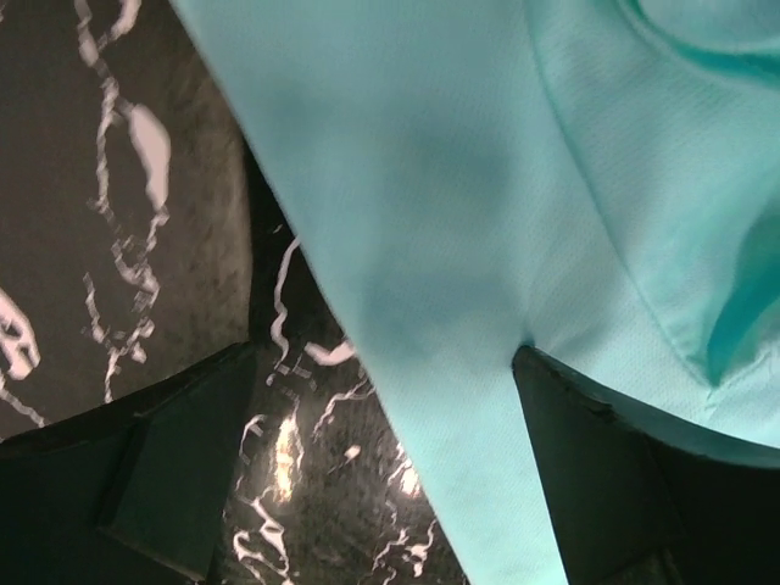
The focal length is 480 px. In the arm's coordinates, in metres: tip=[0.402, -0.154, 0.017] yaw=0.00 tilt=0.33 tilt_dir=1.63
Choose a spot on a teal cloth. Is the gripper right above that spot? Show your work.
Teal cloth: at (502, 176)
Going straight down, the gripper lands at: (386, 350)
Error right in the picture ≈ 0.030 m
Error up in the picture ≈ 0.057 m
Picture right, in the arm's axes = (cos(yaw), sin(yaw)) = (cos(0.00), sin(0.00)) = (1.000, 0.000)
Picture up, in the arm's axes = (-sin(yaw), cos(yaw)) = (0.000, 1.000)
Move = error right × picture right + error up × picture up = 0.030 × (1.000, 0.000) + 0.057 × (0.000, 1.000) = (0.030, 0.057) m
Target = tip + move = (0.402, -0.154) + (0.030, 0.057) = (0.432, -0.097) m
Length of the move = √(0.030² + 0.057²) = 0.064 m
Lined up (within 0.02 m)? 0.064 ≥ 0.02, so no
